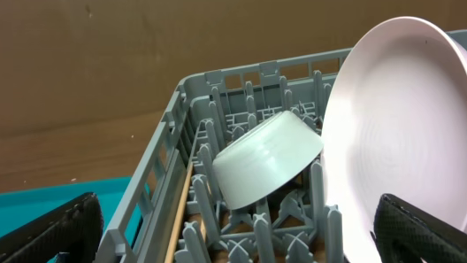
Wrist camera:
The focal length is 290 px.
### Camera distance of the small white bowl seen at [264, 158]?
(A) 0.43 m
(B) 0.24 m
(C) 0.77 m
B

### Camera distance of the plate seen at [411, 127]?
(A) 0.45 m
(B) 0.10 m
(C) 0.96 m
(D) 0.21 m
D

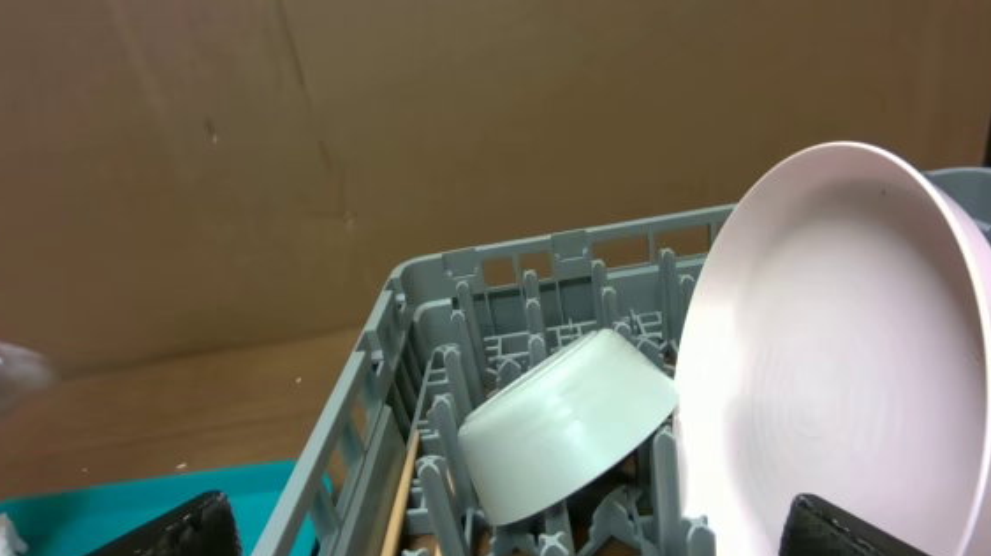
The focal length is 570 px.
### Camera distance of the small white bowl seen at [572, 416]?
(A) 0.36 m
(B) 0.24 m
B

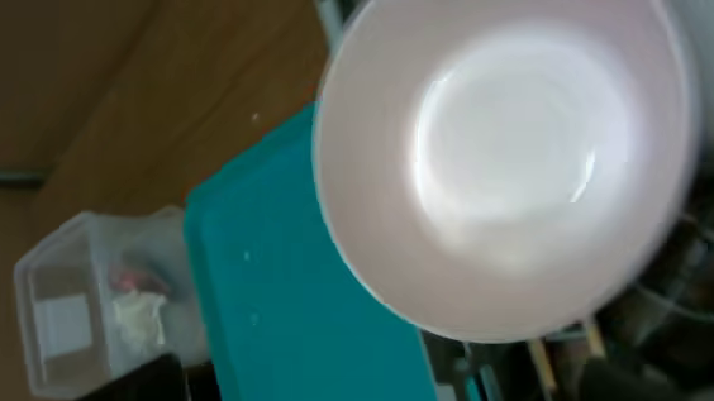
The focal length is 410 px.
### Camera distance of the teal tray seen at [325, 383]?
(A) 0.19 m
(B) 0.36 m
B

